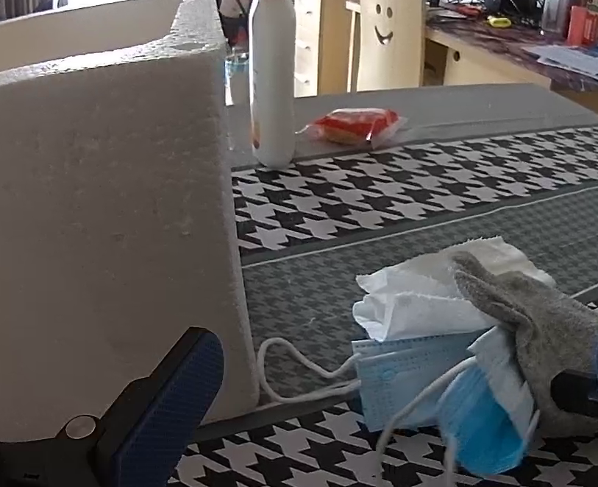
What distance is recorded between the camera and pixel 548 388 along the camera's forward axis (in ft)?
0.548

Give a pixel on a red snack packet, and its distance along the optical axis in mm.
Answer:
(357, 127), 424 mm

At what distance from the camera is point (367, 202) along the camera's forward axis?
13.91 inches

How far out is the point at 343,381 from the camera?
0.222 meters

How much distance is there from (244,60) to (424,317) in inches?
100.26

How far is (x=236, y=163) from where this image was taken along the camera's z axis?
41.1 cm

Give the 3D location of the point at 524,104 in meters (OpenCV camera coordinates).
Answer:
(0.308, -0.193, 0.553)

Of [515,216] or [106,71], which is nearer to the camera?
[106,71]

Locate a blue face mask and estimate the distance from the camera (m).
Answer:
(441, 392), 0.183 m

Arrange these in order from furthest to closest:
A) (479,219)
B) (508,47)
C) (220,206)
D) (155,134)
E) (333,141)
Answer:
(508,47) > (333,141) > (479,219) > (220,206) > (155,134)

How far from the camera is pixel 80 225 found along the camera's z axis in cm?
12.9

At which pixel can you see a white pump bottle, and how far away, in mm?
[272, 53], 344 mm

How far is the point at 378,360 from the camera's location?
0.191m

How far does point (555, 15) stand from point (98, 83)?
1347 mm

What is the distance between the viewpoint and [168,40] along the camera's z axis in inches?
4.88

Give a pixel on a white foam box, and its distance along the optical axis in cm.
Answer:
(38, 200), 12.1 cm

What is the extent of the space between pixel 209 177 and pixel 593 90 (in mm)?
826

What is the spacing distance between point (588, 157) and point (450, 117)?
0.171 m

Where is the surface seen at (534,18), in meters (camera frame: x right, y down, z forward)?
(0.698, -0.695, 1.131)

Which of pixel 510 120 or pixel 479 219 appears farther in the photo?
pixel 510 120

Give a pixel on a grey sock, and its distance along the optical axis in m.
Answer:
(540, 321), 0.186 m

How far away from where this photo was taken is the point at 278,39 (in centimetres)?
33.9
